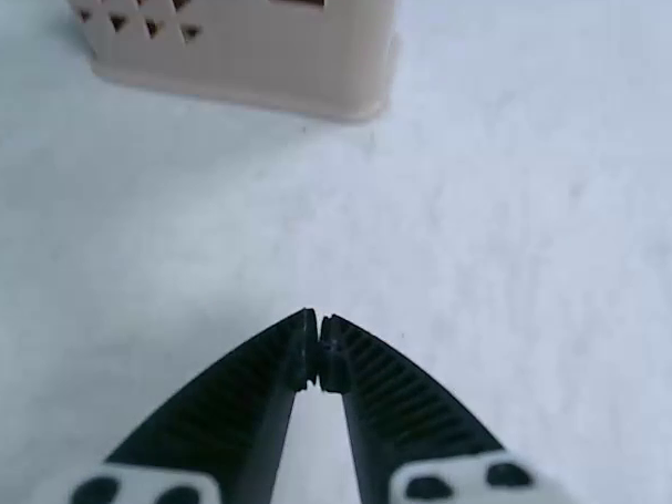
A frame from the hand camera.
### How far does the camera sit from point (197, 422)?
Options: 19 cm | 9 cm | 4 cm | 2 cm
9 cm

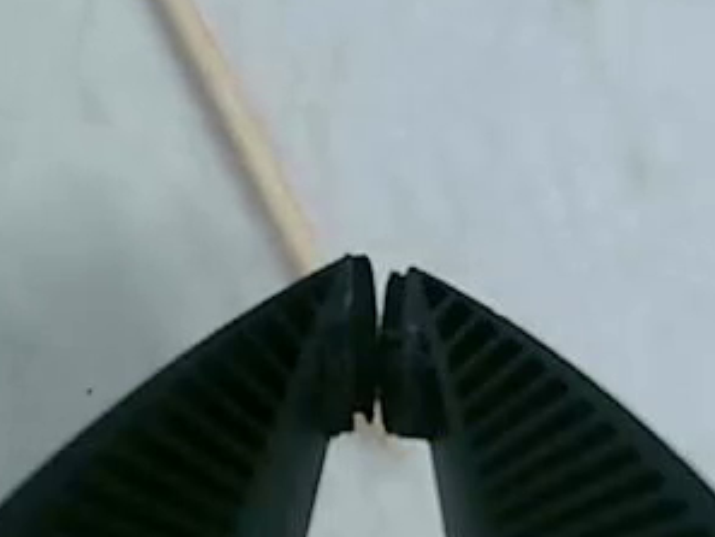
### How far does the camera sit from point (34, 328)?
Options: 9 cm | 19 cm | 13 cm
19 cm

